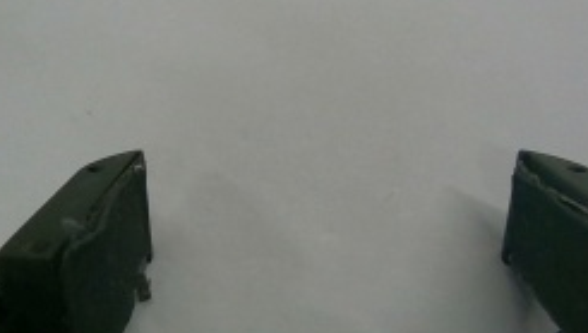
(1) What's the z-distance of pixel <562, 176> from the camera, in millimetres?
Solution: Its depth is about 89 mm.
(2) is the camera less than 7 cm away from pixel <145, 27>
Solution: No.
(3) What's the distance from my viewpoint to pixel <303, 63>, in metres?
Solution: Roughly 0.150 m from the viewpoint.
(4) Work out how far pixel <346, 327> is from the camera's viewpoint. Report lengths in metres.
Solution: That's 0.120 m.
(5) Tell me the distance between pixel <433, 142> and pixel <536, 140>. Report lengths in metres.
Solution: They're about 0.028 m apart.
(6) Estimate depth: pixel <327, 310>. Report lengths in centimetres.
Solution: 12.2 cm.
